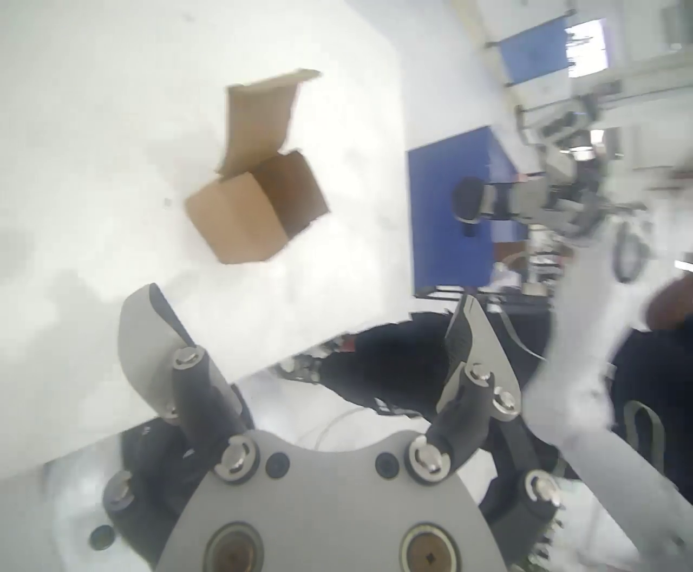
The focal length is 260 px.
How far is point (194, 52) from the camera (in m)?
0.265
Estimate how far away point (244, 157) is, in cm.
21.6
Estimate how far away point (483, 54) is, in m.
3.392
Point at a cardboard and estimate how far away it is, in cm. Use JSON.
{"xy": [263, 221], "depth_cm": 22.9}
